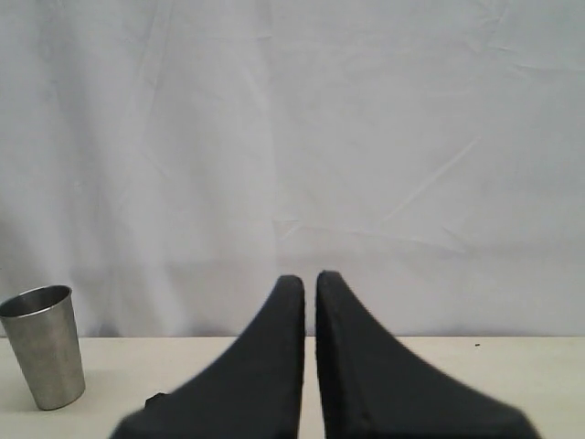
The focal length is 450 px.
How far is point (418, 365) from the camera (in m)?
0.071
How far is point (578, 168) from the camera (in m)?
0.596
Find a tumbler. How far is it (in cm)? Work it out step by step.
Pixel: (40, 345)
Edge pixels: (33, 290), (51, 409)
Size in the image = sqrt((51 - 33)^2 + (409 - 290)^2) = 120 px
Actual size: about 16.1 cm
Depth = focal length * actual size / size in the image = 450 * 16.1 / 120 = 60.4 cm
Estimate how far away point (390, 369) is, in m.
0.070
